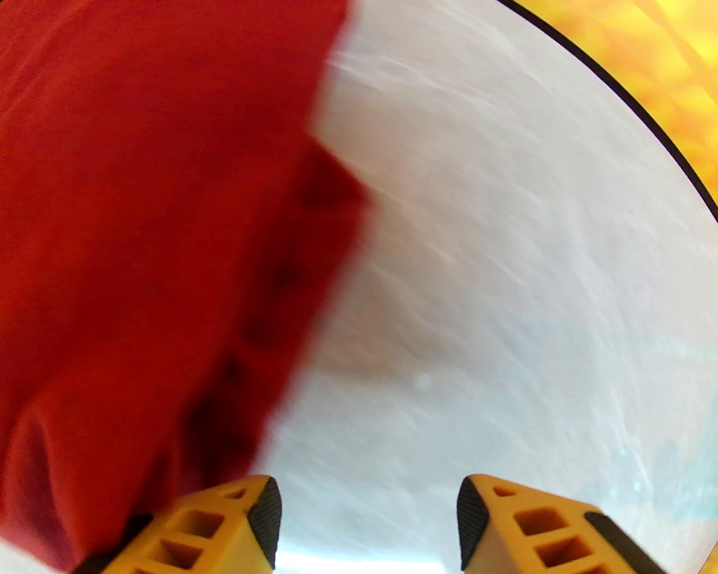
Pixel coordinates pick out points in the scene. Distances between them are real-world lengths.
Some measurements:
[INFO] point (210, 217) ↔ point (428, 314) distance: 7.3 cm
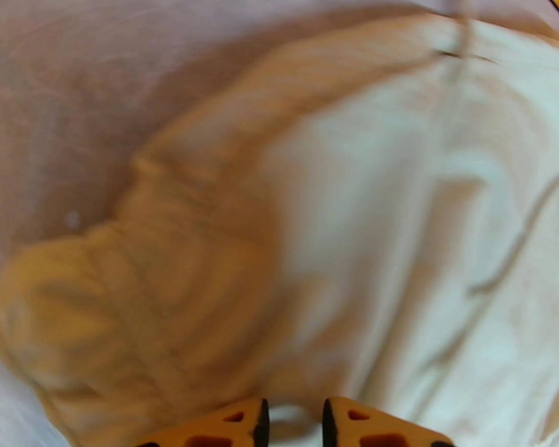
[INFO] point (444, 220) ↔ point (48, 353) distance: 14.4 cm
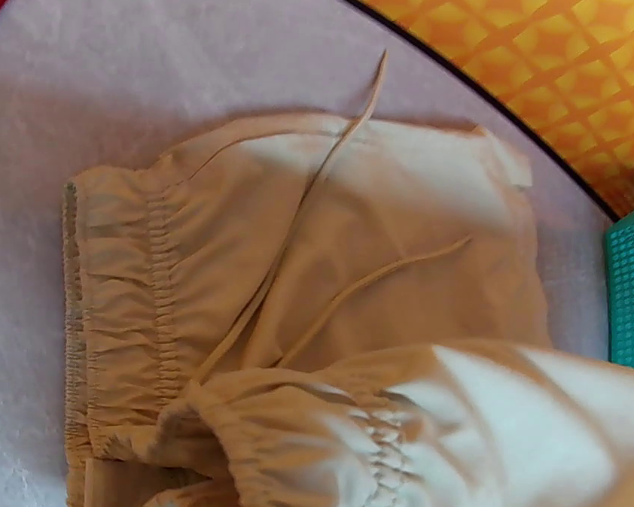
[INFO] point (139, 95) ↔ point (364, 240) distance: 16.8 cm
